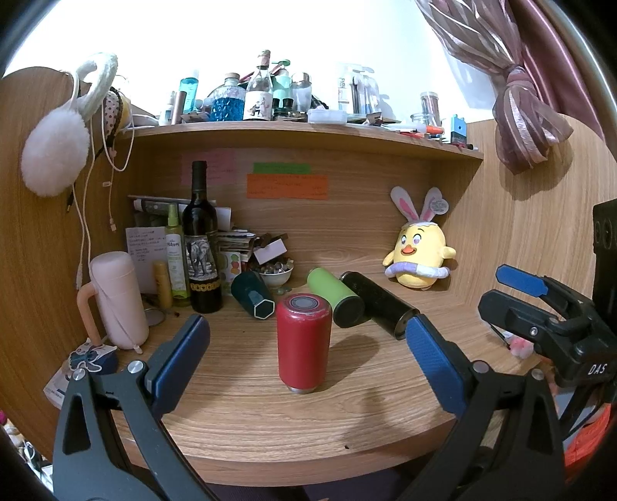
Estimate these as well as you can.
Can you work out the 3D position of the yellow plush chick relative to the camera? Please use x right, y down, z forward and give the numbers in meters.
[0.275, 0.013, 0.548]
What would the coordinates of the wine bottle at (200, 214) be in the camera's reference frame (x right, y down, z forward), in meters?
[-0.201, -0.064, 0.402]
